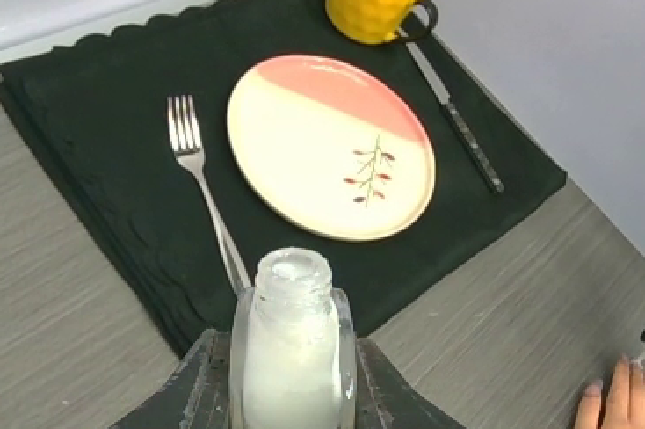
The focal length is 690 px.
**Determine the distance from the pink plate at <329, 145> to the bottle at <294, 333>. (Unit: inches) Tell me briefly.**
The pink plate at <329, 145> and the bottle at <294, 333> are 21.5 in apart.

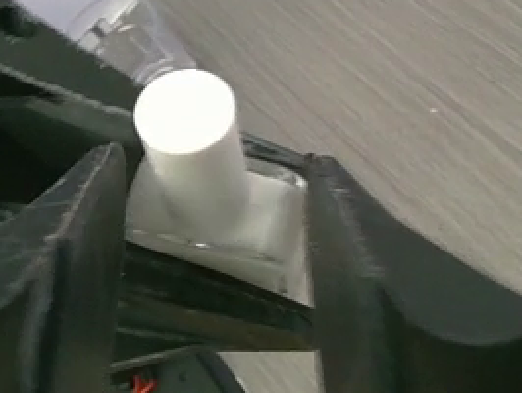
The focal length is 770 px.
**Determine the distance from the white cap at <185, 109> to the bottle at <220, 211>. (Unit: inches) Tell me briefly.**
The white cap at <185, 109> and the bottle at <220, 211> are 1.0 in apart.

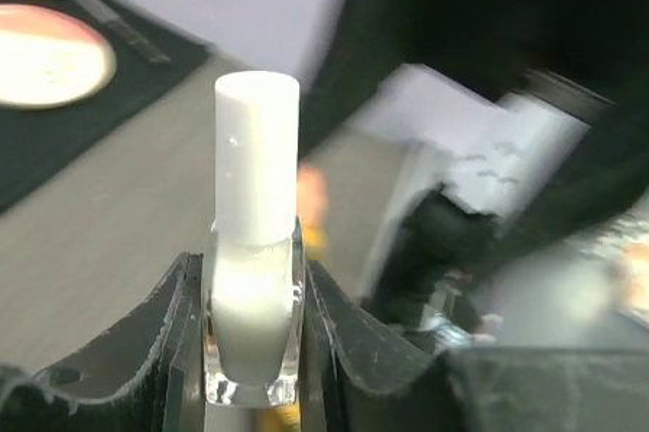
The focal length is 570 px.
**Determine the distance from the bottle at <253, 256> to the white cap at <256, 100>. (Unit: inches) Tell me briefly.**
The bottle at <253, 256> and the white cap at <256, 100> are 1.2 in apart.

